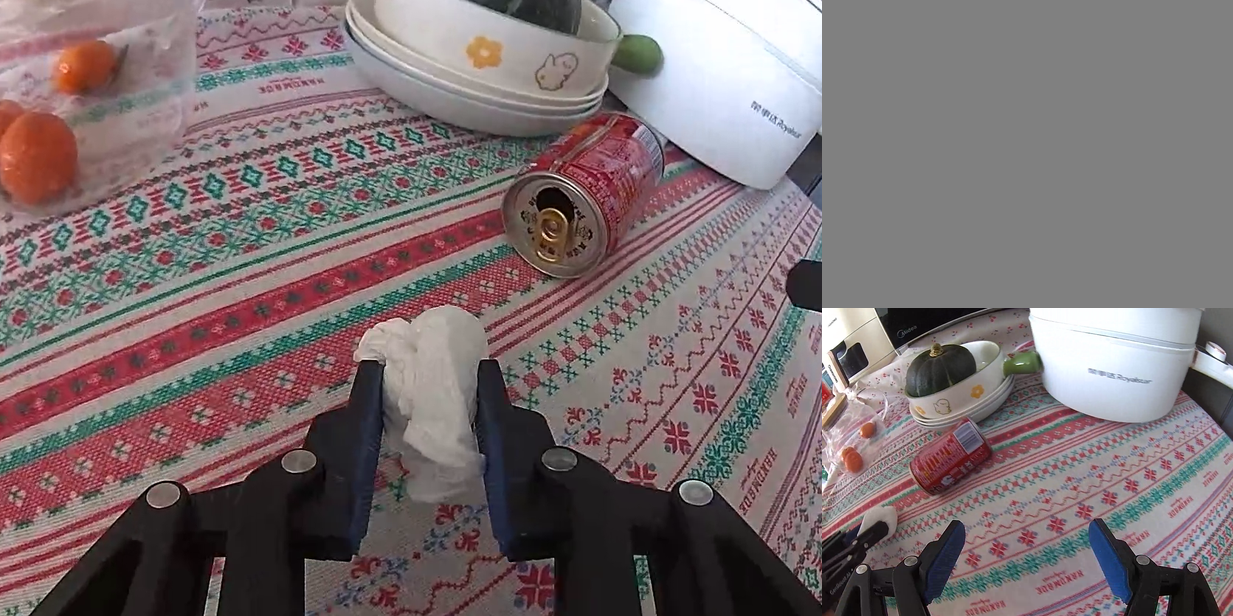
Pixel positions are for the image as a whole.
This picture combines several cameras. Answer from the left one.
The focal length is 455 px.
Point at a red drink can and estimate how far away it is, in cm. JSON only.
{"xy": [582, 199], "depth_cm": 16.1}
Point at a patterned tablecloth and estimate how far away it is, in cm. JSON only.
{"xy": [149, 278], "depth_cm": 14.0}
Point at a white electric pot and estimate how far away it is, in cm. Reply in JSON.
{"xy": [726, 55], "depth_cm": 23.8}
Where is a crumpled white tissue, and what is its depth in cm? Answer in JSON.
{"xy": [436, 395], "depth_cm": 11.2}
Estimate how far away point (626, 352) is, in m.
0.173
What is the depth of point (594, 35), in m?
0.243
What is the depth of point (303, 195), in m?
0.186
